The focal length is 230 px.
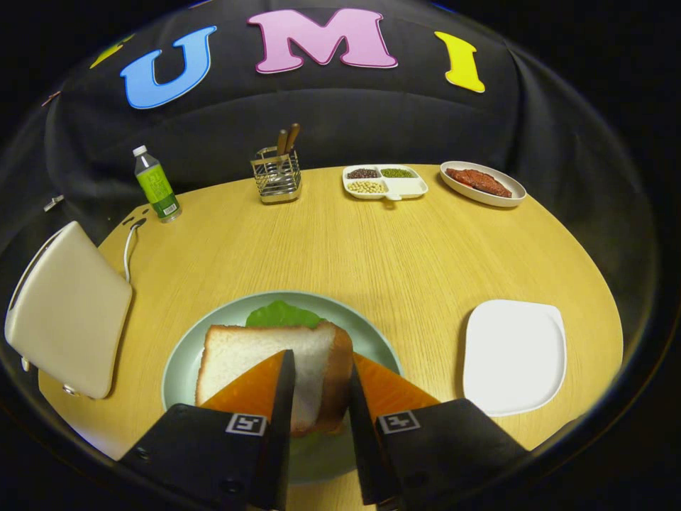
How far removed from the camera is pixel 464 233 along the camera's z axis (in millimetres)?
320

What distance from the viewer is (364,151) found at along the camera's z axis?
561 mm

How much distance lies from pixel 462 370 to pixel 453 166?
0.492m

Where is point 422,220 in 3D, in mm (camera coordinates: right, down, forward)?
(132, -65, 353)

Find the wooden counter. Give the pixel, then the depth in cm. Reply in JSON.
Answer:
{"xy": [355, 248], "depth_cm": 30.8}

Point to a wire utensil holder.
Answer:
[277, 176]

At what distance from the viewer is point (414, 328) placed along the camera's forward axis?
8.38 inches

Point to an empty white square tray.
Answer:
[515, 355]

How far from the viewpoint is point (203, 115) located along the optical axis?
41.2 centimetres

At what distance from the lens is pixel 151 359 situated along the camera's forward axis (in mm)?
173

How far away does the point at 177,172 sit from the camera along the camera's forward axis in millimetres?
511

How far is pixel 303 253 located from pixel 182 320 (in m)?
0.186

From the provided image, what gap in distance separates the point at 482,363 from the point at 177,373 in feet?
0.927

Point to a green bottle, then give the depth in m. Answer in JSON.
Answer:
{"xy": [156, 185], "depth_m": 0.351}

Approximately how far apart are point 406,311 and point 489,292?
0.379 feet

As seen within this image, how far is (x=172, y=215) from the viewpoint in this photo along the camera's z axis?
1.345ft

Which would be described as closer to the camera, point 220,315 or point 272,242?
point 220,315

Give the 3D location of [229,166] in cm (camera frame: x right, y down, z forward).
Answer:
(-29.4, -28.3, 53.8)

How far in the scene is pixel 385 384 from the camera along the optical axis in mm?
100

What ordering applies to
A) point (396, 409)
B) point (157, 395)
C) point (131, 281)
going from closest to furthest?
point (396, 409) → point (157, 395) → point (131, 281)

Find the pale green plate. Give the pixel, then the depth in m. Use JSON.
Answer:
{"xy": [181, 363], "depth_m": 0.156}

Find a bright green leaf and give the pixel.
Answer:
[282,315]
